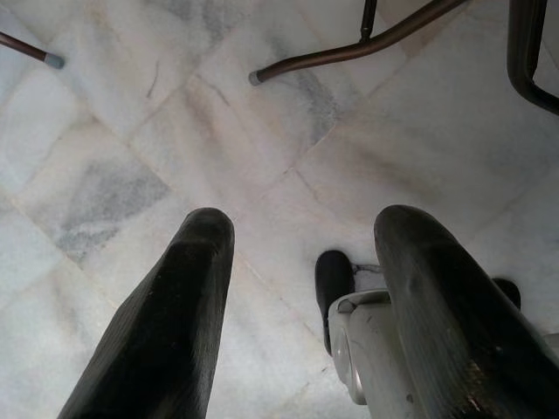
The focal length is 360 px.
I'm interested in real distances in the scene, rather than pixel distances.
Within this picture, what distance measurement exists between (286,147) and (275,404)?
476 mm

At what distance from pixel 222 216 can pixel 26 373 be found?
80.5 centimetres

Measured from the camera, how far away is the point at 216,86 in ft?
2.214

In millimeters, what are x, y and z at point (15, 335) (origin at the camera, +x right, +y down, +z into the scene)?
(-522, 249, 694)

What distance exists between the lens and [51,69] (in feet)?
2.291

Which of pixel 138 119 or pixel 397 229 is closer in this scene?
pixel 397 229

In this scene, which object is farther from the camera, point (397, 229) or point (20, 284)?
point (20, 284)

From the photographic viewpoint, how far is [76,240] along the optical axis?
2.262ft

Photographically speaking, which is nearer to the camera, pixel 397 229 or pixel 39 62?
pixel 397 229

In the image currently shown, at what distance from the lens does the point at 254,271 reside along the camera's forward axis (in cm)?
66.5

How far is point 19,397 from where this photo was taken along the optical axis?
68.9cm

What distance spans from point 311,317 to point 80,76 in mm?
641

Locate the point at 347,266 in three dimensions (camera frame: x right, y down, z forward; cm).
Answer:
(11.5, 10.4, 63.7)

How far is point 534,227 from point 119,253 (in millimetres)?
760

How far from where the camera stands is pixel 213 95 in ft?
2.212

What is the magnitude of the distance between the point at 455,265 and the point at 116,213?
0.706m

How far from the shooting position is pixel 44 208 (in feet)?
2.284

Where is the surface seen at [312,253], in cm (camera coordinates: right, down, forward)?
(5.5, 8.3, 65.6)

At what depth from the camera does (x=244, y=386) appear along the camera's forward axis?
66.0 cm

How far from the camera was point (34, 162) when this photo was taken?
0.699m

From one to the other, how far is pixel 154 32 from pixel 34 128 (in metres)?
0.302
